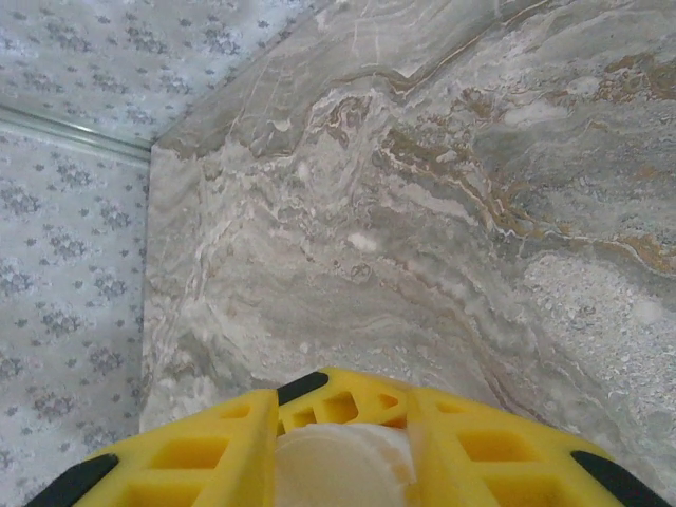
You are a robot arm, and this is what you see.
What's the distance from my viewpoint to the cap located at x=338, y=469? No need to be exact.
About 8 centimetres.
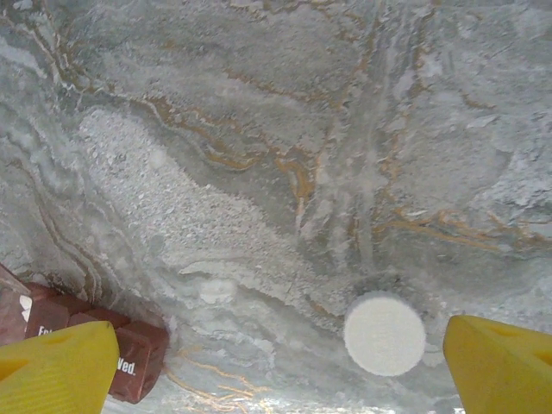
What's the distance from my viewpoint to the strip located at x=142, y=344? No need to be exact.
About 19 centimetres.
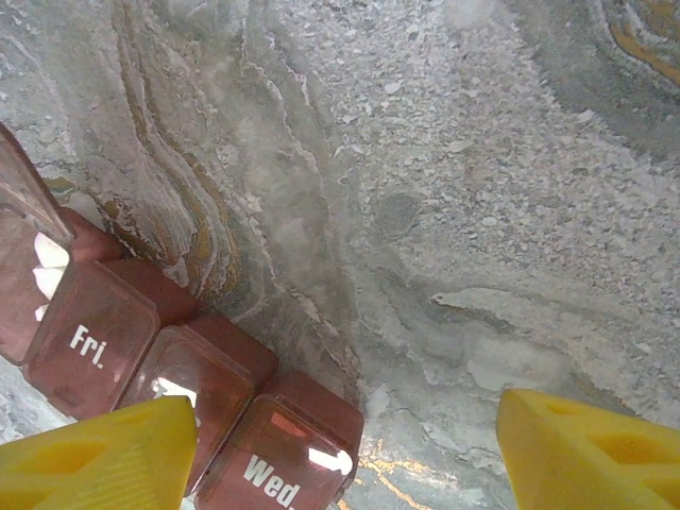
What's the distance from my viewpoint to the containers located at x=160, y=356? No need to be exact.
About 10 centimetres.
